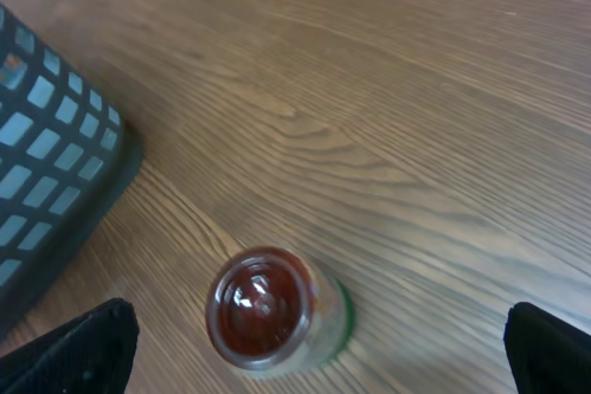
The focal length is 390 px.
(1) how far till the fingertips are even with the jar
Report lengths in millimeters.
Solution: It's 78 mm.
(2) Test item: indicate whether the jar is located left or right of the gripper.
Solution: Hmm, left.
